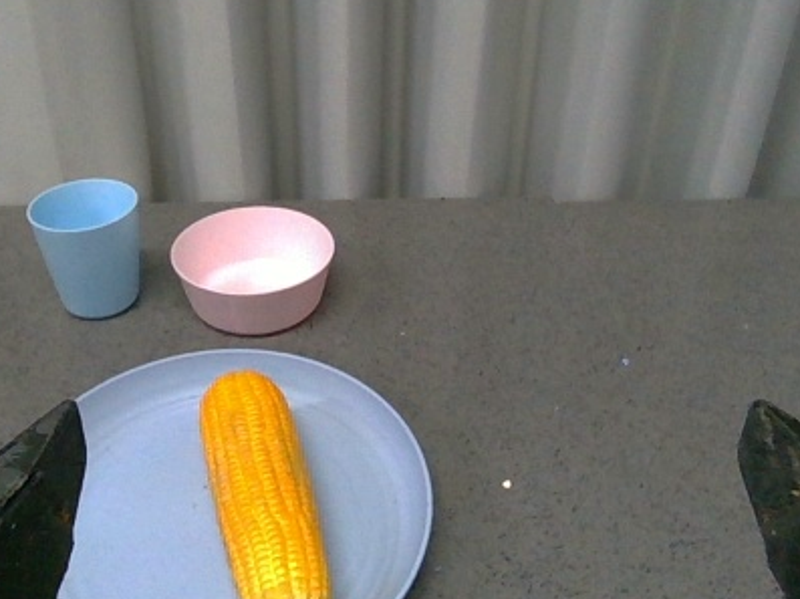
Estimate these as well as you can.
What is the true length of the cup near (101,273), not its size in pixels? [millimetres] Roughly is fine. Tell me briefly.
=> About 106 mm.
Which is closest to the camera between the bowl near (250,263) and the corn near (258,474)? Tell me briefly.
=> Should be the corn.
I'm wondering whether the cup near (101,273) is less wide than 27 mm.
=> No.
